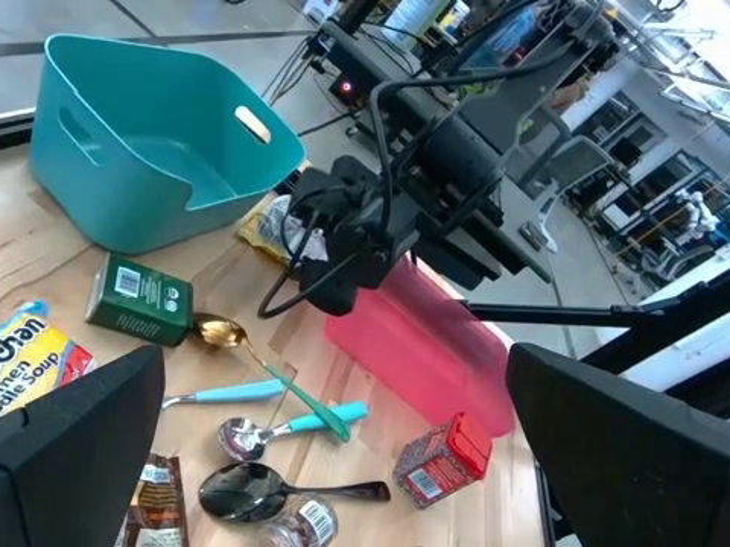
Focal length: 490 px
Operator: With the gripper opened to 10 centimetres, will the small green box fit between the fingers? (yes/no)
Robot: yes
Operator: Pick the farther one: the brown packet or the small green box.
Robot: the small green box
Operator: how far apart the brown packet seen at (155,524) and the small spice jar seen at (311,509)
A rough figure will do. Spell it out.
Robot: eleven centimetres
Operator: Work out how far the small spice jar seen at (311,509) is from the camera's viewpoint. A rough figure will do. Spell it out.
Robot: thirty-six centimetres
